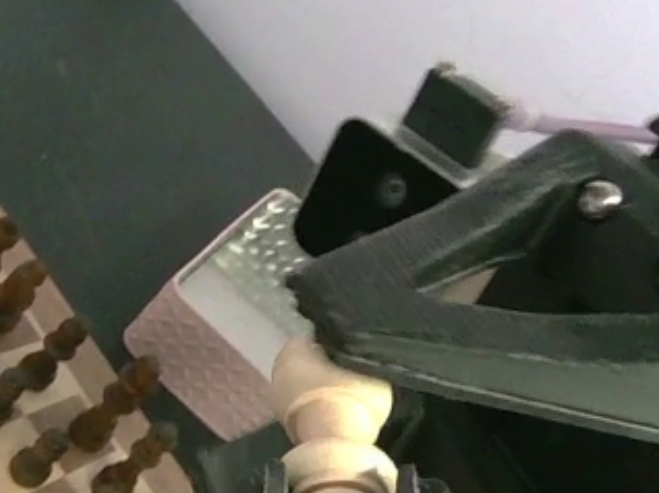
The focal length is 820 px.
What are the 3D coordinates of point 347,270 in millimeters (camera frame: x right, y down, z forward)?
(2, 3, 111)

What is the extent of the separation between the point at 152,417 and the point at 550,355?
34.1 centimetres

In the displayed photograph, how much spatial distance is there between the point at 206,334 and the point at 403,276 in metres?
0.315

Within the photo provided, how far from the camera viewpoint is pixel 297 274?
0.109 meters

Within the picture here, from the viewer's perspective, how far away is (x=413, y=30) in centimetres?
74.1

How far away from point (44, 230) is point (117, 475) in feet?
0.584

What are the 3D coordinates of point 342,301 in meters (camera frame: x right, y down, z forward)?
(0.002, 0.007, 0.105)

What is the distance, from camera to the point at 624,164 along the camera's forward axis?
0.146 m

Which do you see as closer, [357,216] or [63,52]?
[357,216]

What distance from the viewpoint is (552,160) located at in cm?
14.5

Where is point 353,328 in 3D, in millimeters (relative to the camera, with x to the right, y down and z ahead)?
(3, 10, 101)

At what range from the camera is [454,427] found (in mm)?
169

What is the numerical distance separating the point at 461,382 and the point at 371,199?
0.105m

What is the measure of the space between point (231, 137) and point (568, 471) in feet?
1.804

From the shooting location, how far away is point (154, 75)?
2.172 feet

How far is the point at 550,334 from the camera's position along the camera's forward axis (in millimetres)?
109

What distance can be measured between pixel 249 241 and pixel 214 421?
173mm

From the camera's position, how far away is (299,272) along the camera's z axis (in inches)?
4.31

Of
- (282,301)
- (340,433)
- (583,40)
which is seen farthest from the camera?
(583,40)

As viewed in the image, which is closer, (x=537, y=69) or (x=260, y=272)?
(x=260, y=272)

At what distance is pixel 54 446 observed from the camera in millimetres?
309

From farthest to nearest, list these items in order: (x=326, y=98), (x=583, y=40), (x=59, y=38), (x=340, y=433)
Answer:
(x=326, y=98) > (x=583, y=40) > (x=59, y=38) > (x=340, y=433)

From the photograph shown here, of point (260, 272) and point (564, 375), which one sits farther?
point (260, 272)
